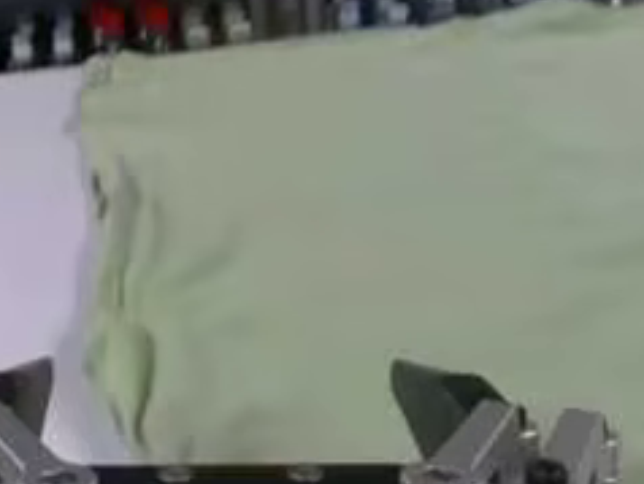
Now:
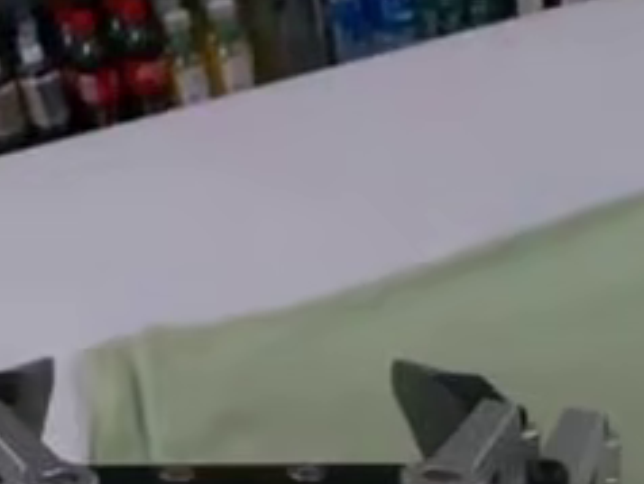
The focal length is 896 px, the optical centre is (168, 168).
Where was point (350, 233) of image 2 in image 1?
[223, 145]
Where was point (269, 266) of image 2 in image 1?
[156, 157]
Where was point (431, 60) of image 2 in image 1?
[339, 50]
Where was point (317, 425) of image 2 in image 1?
[148, 242]
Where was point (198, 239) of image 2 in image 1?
[114, 137]
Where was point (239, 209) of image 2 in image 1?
[151, 123]
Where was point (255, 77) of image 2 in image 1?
hidden
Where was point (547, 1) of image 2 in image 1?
hidden
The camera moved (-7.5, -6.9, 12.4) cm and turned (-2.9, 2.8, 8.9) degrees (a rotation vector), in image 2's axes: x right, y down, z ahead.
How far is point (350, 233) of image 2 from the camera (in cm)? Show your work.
Match in image 1: (223, 145)
Lens distortion: small
With the camera's turn undone = (223, 145) rotated by (2.9, -2.8, -8.9) degrees = (172, 95)
Disparity in x = 172 - 350 = -178 px
Pixels from centre = 172 - 168 = 4 px
Depth = (focal length * move right - pixels from centre * move ahead) / disparity = (896 * (-7.5) - 4 * 12.4) / (-178) = (-6720 - 49.6) / (-178) = -6769.6 / (-178) = 38.0 cm
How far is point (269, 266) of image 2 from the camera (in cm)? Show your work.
Match in image 1: (156, 157)
Lens distortion: small
With the camera's turn undone = (156, 157) rotated by (2.9, -2.8, -8.9) degrees = (107, 117)
Disparity in x = 107 - 269 = -162 px
Pixels from centre = 107 - 168 = -61 px
Depth = (focal length * move right - pixels from centre * move ahead) / disparity = (896 * (-7.5) - (-61) * 12.4) / (-162) = (-6720 - (-756.4)) / (-162) = -5963.6 / (-162) = 36.8 cm
